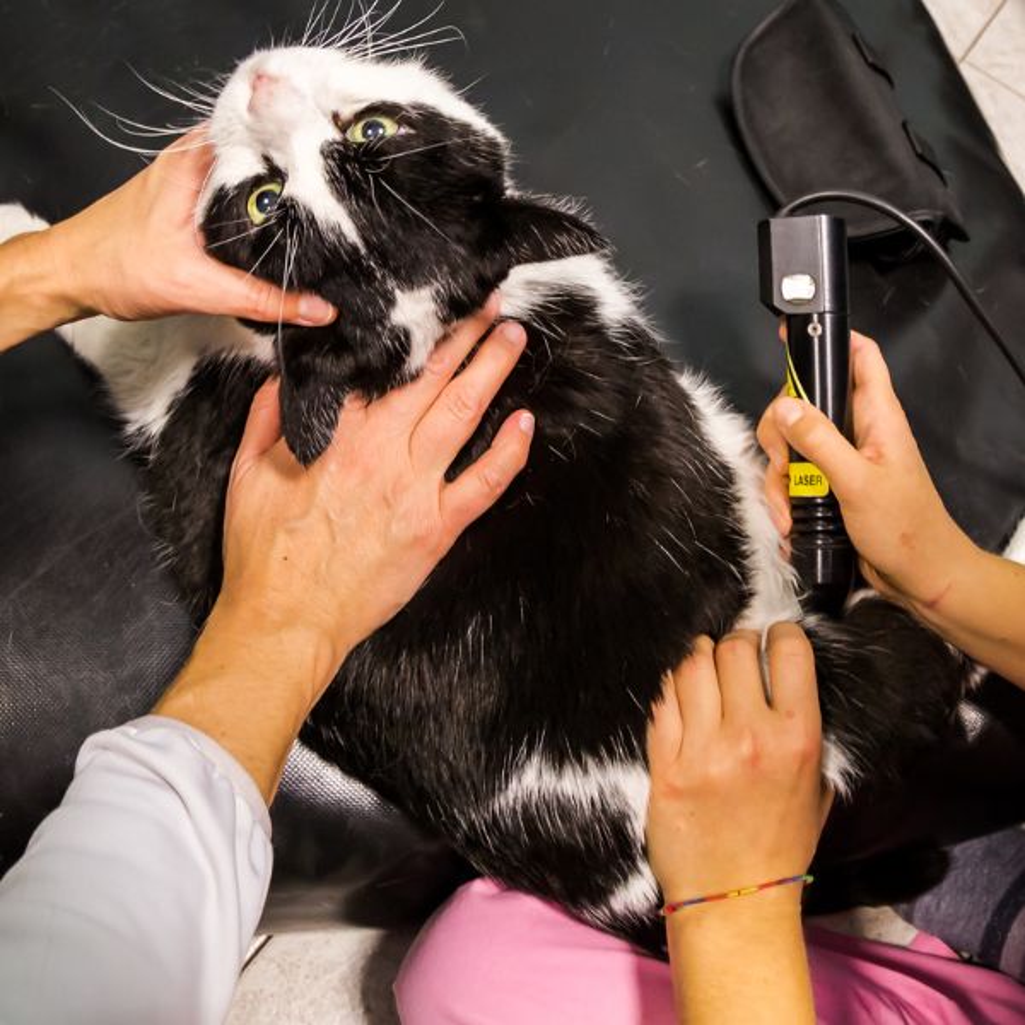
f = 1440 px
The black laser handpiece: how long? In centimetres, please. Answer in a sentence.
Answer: I'd say 16.9 centimetres.
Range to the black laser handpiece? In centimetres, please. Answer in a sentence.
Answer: Its depth is about 60.9 centimetres.
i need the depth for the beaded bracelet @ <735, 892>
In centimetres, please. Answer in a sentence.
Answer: Its depth is about 59.8 centimetres.
